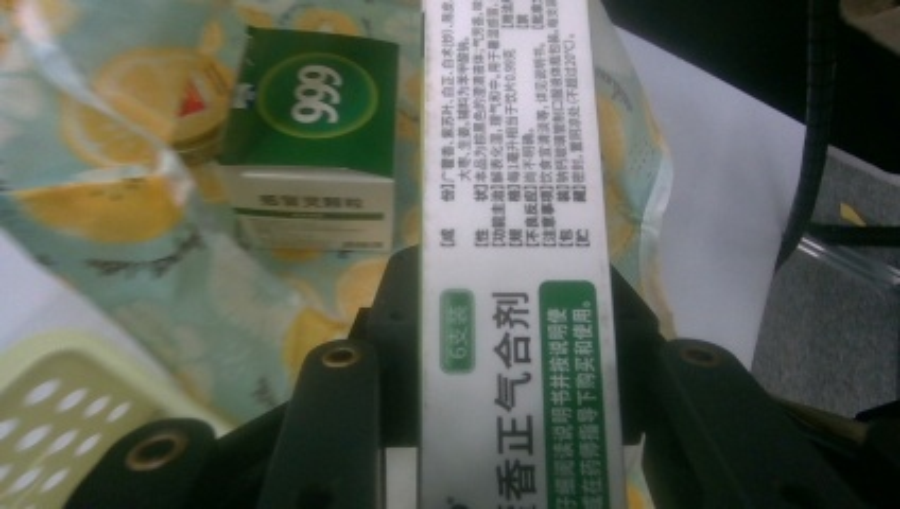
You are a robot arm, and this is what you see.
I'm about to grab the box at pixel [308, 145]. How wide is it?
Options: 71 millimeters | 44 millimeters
71 millimeters
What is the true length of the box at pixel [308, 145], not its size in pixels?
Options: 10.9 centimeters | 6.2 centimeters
10.9 centimeters
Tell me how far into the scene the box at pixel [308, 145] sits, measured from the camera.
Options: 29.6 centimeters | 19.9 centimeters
19.9 centimeters
